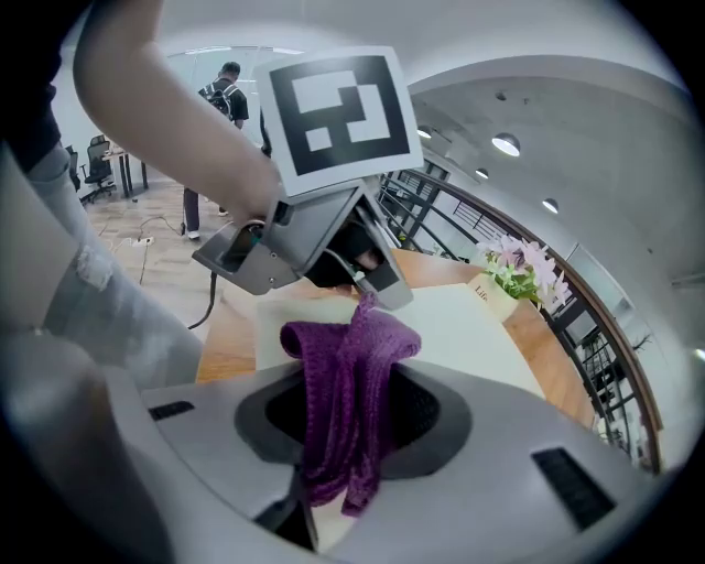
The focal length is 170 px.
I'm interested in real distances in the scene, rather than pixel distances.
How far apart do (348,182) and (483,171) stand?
6.51 m

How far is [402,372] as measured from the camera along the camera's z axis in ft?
0.19

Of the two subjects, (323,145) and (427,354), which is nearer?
(323,145)

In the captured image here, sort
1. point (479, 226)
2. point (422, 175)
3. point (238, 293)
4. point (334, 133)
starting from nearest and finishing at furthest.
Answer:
point (334, 133), point (238, 293), point (422, 175), point (479, 226)

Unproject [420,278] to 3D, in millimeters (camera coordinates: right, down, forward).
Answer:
(145, 6, 357)

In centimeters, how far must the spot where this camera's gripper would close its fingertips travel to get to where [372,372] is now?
5.3

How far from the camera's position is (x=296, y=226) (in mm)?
90

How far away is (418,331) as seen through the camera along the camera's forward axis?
163 millimetres

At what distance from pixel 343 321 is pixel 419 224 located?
1534 millimetres

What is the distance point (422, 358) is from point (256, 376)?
0.14 meters

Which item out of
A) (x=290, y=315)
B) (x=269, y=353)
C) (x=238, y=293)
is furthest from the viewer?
(x=238, y=293)

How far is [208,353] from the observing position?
0.13 m

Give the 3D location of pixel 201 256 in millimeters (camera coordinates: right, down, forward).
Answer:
(-129, -16, 109)

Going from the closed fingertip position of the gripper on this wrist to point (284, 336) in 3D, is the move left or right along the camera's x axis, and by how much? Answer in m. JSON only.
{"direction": "left", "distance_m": 0.031}

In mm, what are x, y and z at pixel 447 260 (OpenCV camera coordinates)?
(296, -48, 490)

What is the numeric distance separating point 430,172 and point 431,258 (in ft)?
21.09

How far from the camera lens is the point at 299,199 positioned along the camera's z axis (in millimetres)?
81

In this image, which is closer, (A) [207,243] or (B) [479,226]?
(A) [207,243]

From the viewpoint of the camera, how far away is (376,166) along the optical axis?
3.08 inches

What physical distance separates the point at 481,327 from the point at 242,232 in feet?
0.99

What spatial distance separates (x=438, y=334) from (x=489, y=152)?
6.00m

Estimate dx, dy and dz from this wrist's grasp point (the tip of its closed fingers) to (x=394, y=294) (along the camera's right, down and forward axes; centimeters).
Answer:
(4.2, -3.6, 3.8)

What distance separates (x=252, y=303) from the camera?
0.633 feet

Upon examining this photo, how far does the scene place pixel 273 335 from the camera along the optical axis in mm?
116

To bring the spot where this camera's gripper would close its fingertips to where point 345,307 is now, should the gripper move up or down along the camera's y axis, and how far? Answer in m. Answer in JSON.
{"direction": "up", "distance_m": 0.022}

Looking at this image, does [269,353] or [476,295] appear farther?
[476,295]

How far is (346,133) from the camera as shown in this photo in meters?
0.07
